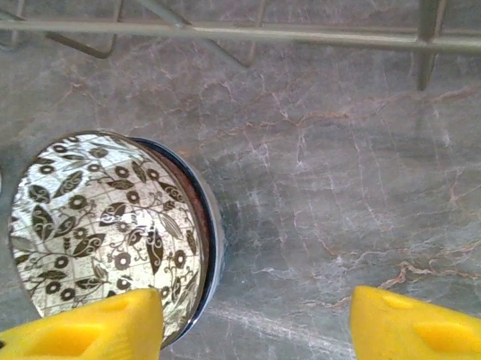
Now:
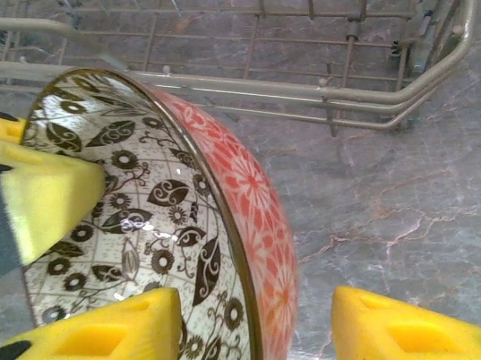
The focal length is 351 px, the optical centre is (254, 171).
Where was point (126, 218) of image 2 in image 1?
moved
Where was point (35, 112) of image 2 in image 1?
moved
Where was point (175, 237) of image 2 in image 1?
moved
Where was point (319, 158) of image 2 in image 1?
[387, 131]
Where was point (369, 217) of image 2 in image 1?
[476, 237]
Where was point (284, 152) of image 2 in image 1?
[328, 120]
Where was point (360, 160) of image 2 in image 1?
[464, 136]
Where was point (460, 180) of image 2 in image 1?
out of view
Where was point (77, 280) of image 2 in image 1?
moved
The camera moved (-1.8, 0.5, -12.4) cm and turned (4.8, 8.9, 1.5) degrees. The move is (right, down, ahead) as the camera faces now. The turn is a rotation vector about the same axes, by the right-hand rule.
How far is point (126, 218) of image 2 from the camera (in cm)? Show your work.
In image 1: it moved, so can't triangulate
Estimated depth ~ 15.0 cm
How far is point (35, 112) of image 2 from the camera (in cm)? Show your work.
In image 1: it moved, so can't triangulate
Estimated depth ~ 11.2 cm
